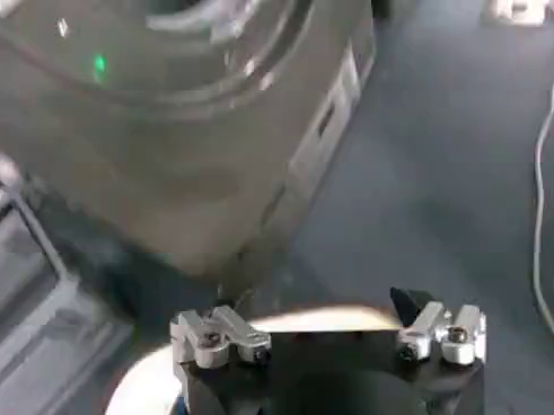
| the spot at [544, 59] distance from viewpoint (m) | 0.695 |
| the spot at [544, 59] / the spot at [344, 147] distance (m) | 0.430 |
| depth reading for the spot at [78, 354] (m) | 0.670 |
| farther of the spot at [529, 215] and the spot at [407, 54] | spot at [407, 54] |
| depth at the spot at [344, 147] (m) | 0.786 |
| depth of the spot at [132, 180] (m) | 0.464 |
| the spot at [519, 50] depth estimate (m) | 0.726 |
